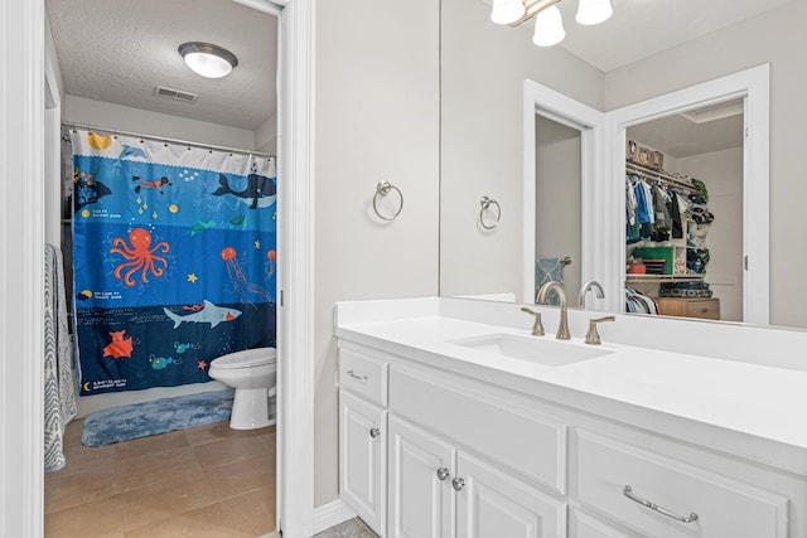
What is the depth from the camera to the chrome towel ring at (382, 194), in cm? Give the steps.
Edges: (387, 181), (387, 221)
Physical size across the line of sight ≈ 17.5 cm
Apparent size = 221 − 181 = 40 px
Focal length ≈ 430 px
Depth = focal length × physical size / apparent size = 430 × 17.5 / 40 = 188.1 cm
